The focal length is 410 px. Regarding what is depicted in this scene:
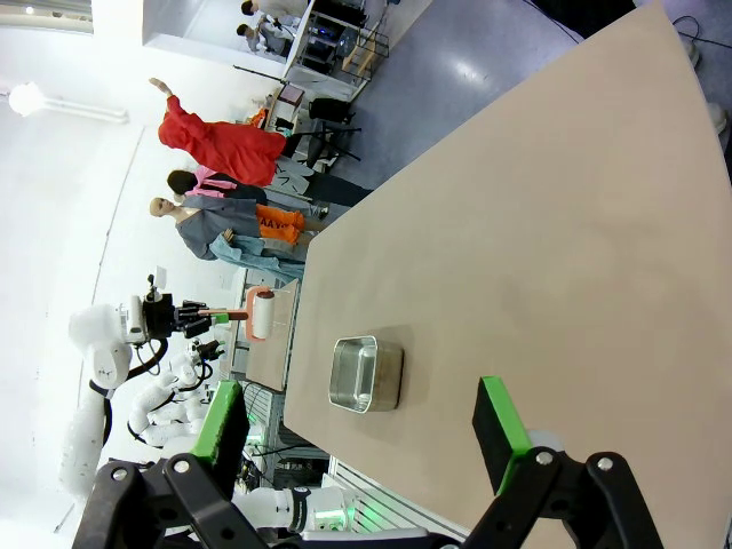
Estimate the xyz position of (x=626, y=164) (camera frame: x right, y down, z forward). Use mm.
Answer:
(259, -118, 349)

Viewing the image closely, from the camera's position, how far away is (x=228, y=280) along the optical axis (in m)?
4.816

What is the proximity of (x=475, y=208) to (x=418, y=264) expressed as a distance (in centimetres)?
15.3

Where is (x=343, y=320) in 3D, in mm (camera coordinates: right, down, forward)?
(-53, 88, 929)

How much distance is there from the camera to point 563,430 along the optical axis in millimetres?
359

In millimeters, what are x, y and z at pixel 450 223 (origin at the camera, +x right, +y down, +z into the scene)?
(127, -89, 625)

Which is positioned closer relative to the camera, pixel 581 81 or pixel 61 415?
pixel 581 81

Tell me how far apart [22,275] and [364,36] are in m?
4.677

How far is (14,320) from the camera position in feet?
11.640

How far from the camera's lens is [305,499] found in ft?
3.217

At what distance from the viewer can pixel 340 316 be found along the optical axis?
3.133ft

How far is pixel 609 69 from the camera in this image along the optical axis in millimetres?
374

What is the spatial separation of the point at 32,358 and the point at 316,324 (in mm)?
4558

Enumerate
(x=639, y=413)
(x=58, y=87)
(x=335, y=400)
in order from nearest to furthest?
1. (x=639, y=413)
2. (x=335, y=400)
3. (x=58, y=87)

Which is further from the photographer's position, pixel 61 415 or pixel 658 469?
pixel 61 415

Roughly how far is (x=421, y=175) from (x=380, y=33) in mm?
3888

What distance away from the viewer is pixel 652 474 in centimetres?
25.9

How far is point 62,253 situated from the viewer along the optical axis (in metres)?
3.922

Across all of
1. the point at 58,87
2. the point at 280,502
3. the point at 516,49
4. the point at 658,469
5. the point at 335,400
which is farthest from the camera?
the point at 58,87

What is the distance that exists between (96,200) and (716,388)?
211.78 inches

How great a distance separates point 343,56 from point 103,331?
13.578 feet

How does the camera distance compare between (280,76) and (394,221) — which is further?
(280,76)

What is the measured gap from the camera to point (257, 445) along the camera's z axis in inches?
80.33
